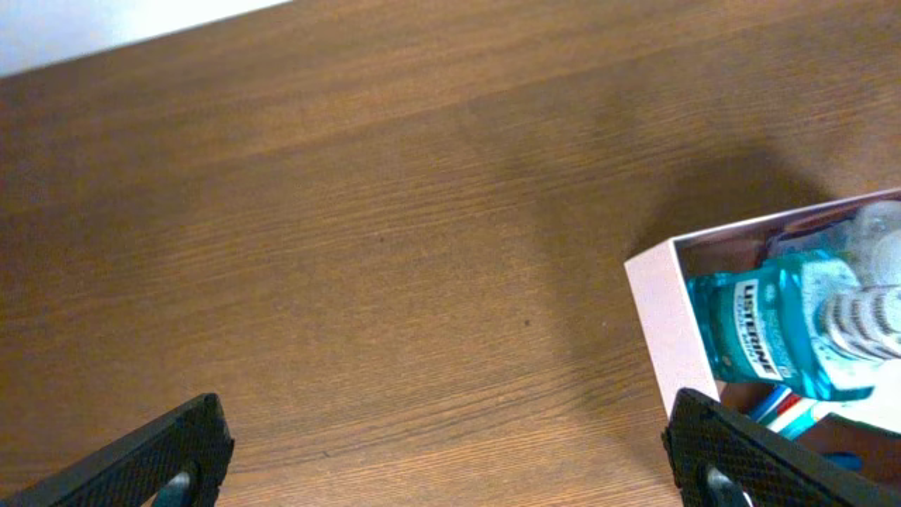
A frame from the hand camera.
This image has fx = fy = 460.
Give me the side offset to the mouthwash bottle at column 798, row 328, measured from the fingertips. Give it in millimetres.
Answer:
right 174 mm
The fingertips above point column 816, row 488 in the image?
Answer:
yes
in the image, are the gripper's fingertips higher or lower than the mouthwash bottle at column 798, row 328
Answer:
lower
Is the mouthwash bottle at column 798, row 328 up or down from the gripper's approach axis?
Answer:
down
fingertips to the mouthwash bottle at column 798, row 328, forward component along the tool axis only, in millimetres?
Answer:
around 116 mm
